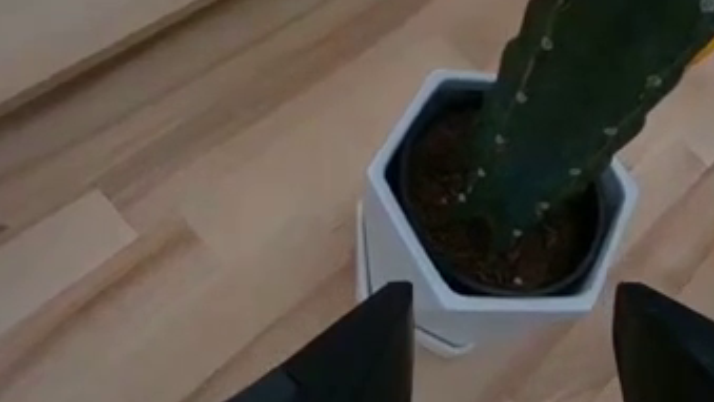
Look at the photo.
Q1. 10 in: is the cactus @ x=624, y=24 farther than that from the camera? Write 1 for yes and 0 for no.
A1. 0

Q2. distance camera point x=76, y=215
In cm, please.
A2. 44 cm.

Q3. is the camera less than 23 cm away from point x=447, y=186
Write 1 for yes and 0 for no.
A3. 0

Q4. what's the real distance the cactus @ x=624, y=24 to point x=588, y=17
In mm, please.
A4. 11 mm.

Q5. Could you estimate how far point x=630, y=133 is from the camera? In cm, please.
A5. 25 cm.

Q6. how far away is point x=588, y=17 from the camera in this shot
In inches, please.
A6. 8 in.

